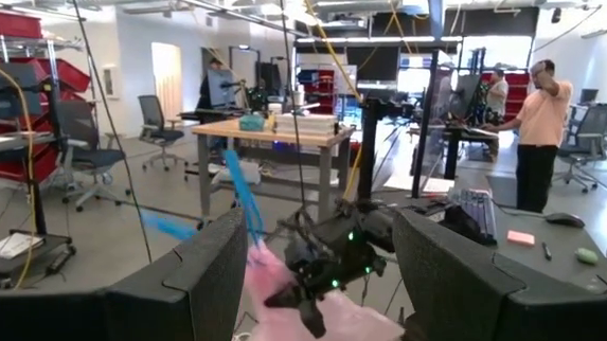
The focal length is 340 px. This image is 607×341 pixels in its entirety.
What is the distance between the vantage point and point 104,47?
532.0 centimetres

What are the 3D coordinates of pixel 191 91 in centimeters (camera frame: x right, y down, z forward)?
(-185.7, -130.3, 560.4)

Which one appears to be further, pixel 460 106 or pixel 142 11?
pixel 142 11

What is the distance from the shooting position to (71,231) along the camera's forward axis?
3.102 metres

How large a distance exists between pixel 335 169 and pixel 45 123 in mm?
2513

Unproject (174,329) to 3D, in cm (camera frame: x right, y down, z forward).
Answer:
(-2.0, 2.5, 5.3)

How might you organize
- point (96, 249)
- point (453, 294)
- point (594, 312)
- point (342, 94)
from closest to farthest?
point (594, 312), point (453, 294), point (96, 249), point (342, 94)

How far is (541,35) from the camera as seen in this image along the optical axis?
4.810 metres

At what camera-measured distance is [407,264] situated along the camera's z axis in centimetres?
9.5

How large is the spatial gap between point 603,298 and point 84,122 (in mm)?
4255

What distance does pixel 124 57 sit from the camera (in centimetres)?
537.5

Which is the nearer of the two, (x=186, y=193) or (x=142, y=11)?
(x=186, y=193)

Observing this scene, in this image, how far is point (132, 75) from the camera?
546.4 cm

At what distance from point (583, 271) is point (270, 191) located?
263.2cm

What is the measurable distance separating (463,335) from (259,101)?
3922mm

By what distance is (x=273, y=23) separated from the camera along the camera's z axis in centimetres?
553.6

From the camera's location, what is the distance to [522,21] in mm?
4804

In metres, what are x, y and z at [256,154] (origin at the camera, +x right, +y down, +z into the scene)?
(-0.499, -0.175, 3.653)

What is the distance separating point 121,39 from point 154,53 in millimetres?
526

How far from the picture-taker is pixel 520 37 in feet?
15.849

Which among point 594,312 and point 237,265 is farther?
point 237,265

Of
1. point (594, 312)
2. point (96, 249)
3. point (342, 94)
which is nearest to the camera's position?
point (594, 312)
